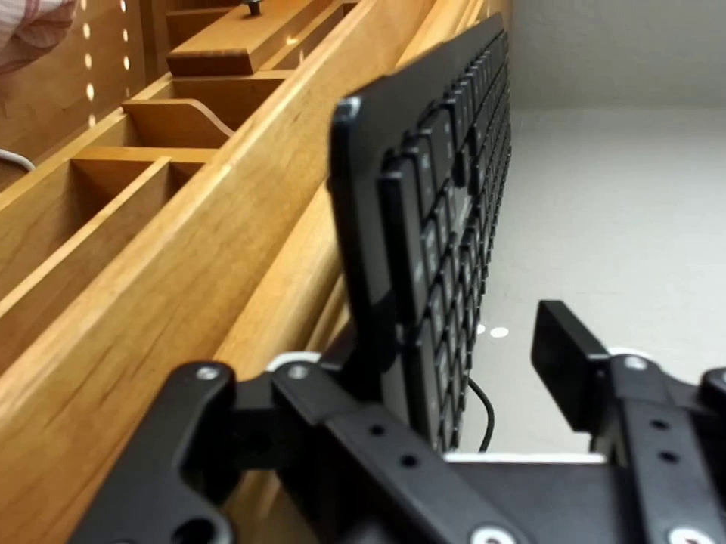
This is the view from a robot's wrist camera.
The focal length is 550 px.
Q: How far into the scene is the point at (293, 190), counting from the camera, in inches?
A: Roughly 9.4 inches
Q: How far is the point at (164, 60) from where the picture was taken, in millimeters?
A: Roughly 700 millimeters
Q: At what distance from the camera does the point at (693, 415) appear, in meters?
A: Roughly 0.116 meters
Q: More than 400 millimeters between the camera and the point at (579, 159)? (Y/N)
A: Y
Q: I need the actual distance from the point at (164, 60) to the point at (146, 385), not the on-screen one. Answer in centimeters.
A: Roughly 64.9 centimeters
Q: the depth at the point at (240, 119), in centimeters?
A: Roughly 48.2 centimeters
